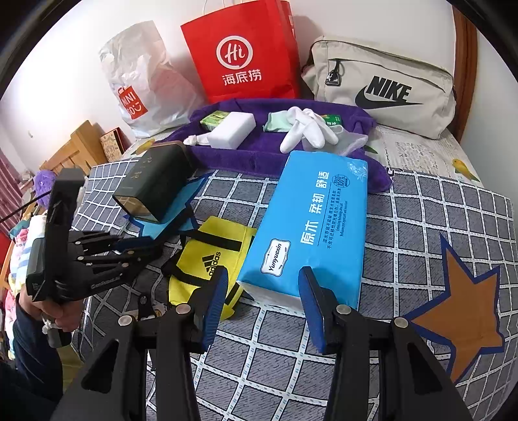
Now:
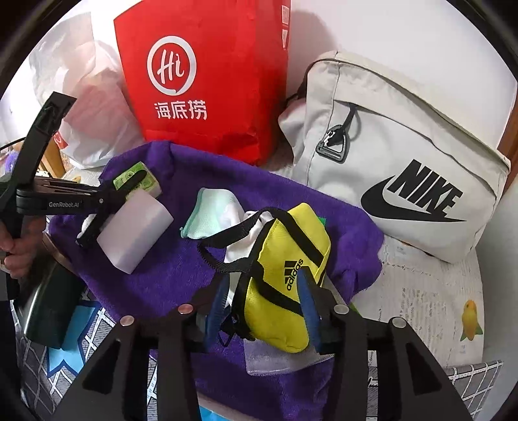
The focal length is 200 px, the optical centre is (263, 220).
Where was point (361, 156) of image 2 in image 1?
[348, 81]
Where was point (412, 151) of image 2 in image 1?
[372, 72]
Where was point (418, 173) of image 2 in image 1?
[379, 82]
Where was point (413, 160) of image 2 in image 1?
[374, 76]
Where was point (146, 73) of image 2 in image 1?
[216, 57]
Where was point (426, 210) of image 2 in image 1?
[392, 99]
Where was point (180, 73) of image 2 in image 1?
[242, 56]
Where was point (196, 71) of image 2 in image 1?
[253, 54]
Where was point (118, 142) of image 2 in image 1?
[191, 105]
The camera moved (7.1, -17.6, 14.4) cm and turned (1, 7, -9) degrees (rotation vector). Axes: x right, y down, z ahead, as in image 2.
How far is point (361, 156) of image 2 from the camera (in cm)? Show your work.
In image 1: (348, 81)
Lens distortion: too large to triangulate
Depth ≈ 17.3 cm
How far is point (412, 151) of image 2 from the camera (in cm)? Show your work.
In image 1: (372, 72)
Lens distortion: too large to triangulate
Depth ≈ 14.6 cm
